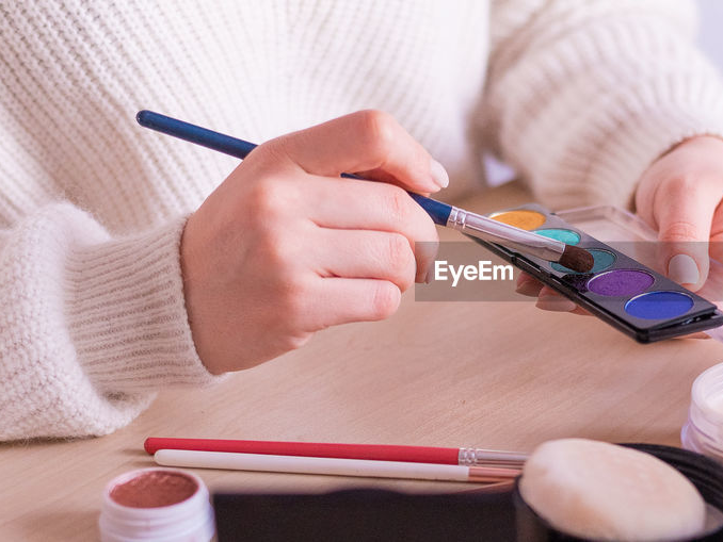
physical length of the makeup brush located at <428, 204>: 178 millimetres
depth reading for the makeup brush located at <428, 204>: 696 millimetres
